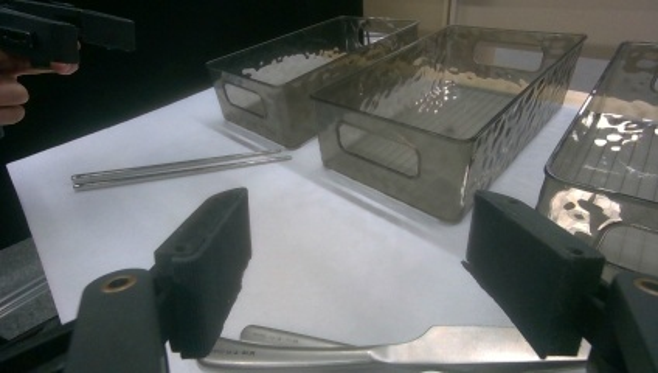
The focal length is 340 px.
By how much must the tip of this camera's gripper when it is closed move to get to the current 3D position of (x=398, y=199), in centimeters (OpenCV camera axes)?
(5.2, 0.5, 18.2)

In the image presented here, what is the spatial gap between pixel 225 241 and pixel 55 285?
271 mm

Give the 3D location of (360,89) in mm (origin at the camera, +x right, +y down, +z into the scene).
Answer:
(34, -102, 356)

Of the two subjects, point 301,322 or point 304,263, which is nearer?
point 301,322

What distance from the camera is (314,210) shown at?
298mm

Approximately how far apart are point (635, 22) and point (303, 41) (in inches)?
41.79

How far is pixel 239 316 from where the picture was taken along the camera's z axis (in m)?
0.22

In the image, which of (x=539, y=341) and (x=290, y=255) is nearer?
(x=539, y=341)

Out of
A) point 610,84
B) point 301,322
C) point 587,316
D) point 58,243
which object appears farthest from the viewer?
point 610,84

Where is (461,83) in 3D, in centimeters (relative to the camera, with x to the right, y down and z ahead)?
(18.4, -14.3, 46.6)

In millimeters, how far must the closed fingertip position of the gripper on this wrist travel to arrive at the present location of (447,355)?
115

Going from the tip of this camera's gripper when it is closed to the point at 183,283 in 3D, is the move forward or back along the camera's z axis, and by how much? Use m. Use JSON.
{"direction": "back", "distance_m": 0.044}

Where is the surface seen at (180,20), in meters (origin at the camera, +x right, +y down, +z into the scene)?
(-0.369, -0.413, 0.837)

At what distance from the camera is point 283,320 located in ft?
0.71

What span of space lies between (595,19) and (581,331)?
1.34 m

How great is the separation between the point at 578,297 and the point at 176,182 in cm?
36.5

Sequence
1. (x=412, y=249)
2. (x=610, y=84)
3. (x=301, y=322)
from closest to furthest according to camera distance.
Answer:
(x=301, y=322)
(x=412, y=249)
(x=610, y=84)

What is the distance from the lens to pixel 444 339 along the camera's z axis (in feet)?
0.59

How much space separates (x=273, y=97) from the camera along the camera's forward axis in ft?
1.14

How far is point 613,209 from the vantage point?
0.17m

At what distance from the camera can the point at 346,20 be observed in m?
0.56

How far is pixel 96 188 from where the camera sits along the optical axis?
36.9 centimetres

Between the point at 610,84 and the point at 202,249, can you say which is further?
the point at 610,84

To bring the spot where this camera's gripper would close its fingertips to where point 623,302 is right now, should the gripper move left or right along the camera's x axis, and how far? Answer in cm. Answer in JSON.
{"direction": "right", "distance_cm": 3.9}

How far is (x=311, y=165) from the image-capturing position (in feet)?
1.16

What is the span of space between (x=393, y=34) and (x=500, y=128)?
0.24m
